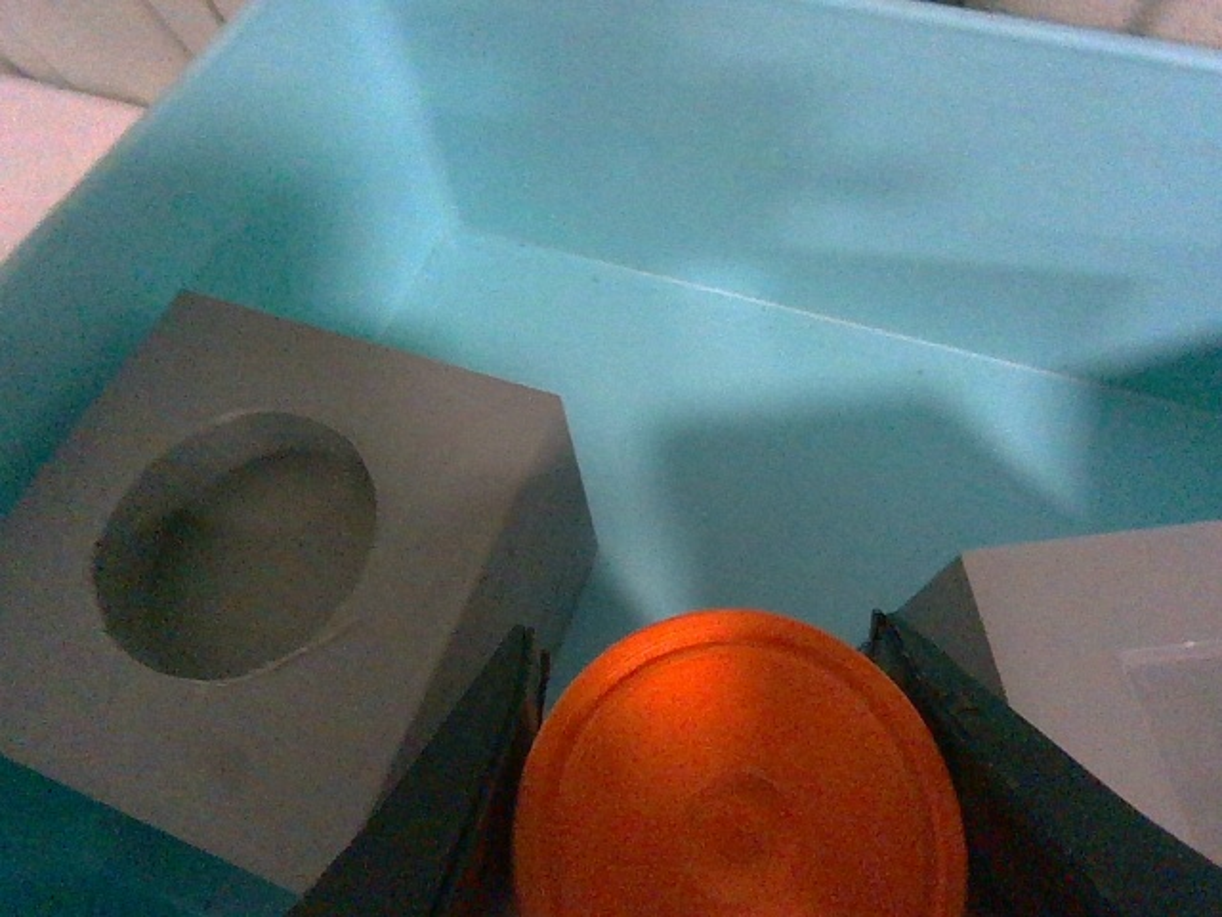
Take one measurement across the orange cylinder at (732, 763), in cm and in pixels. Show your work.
Physical size ≈ 4.3 cm
Edges: (526, 763), (944, 763)
Apparent size = 944 - 526 = 418 px
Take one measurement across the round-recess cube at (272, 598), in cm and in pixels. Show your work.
Physical size ≈ 9.1 cm
Edges: (163, 828), (391, 349)
Apparent size = √((391 - 163)² + (828 - 349)²) = 530 px
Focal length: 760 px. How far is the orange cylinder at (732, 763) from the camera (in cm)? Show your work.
Distance = focal length · physical size / apparent size = 760 · 4.3 / 418 = 7.8 cm
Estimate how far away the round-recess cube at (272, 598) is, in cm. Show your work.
Distance = focal length · physical size / apparent size = 760 · 9.1 / 530 = 13.0 cm
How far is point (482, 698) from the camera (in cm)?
8.2
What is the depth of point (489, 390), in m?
0.147
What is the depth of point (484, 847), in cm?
7.1
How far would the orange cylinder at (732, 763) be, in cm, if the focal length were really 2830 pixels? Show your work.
Distance = focal length · physical size / apparent size = 2830 · 4.3 / 418 = 29.1 cm
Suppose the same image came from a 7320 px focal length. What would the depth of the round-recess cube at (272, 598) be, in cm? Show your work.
Distance = focal length · physical size / apparent size = 7320 · 9.1 / 530 = 125.7 cm
